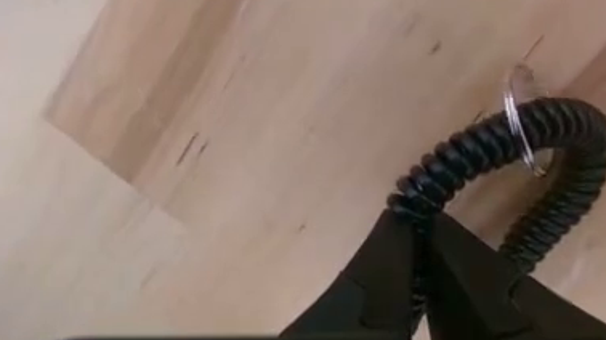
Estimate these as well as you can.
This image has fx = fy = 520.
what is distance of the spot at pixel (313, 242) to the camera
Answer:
13.6 cm
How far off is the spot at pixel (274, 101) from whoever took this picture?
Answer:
12.5 cm
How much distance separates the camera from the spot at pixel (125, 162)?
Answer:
14.1 cm
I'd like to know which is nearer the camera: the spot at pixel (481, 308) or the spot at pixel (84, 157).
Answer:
The spot at pixel (481, 308)
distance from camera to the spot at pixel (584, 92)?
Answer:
10.6 cm
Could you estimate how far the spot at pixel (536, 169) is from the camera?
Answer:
11.2 cm
